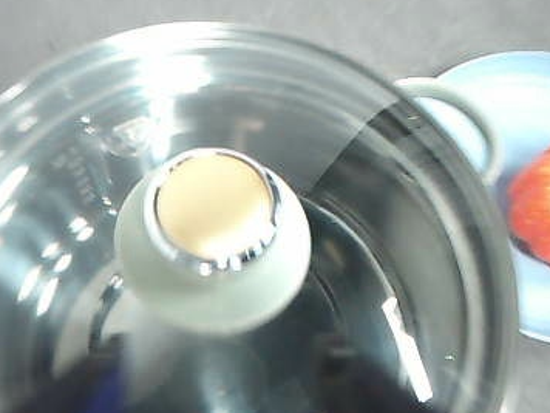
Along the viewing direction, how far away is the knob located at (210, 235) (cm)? 22.5
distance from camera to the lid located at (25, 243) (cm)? 31.0
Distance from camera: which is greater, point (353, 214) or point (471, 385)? point (353, 214)
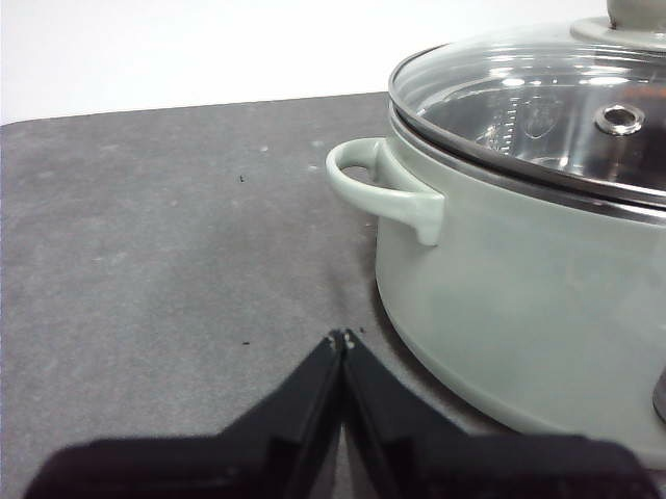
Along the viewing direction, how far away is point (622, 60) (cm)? 30.2
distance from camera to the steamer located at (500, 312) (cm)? 20.0
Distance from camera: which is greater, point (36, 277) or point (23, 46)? point (23, 46)
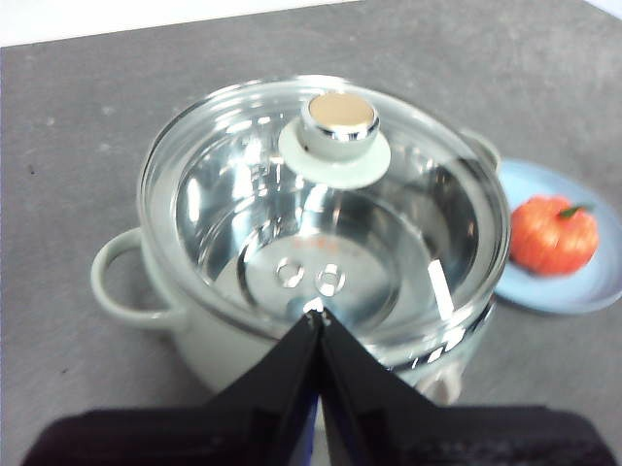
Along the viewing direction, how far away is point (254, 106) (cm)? 34.5
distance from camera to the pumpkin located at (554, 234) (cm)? 39.2
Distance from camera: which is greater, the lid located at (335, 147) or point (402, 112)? point (402, 112)
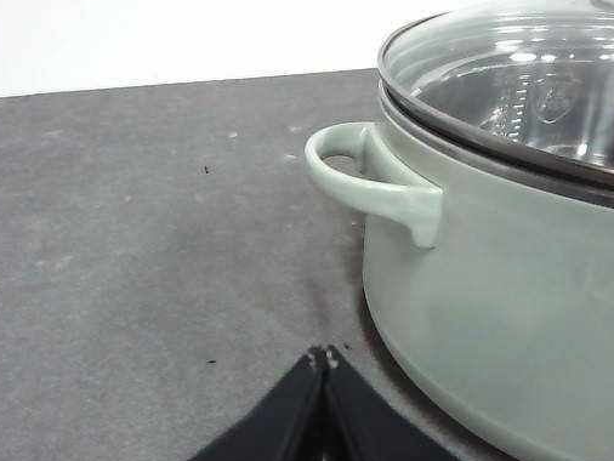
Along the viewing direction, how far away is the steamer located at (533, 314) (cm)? 18.8
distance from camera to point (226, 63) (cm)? 74.0
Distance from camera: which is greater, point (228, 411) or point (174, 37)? point (174, 37)
